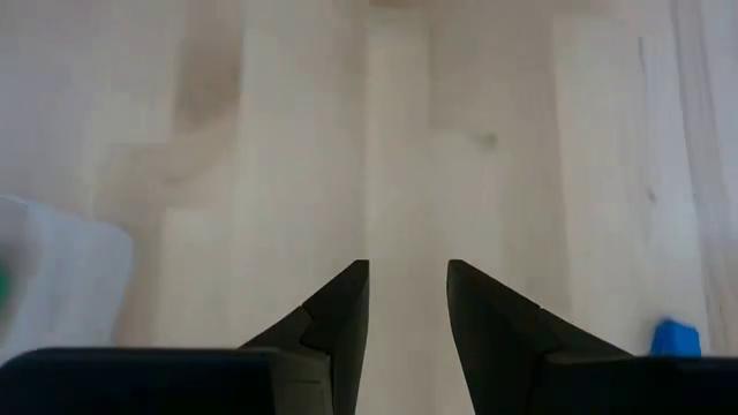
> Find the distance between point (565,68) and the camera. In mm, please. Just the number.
282
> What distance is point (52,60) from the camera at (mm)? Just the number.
275
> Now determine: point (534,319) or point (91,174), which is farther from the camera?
point (91,174)
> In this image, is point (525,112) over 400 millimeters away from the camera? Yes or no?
no
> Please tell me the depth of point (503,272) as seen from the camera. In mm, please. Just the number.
259
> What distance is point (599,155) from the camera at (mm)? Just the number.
273
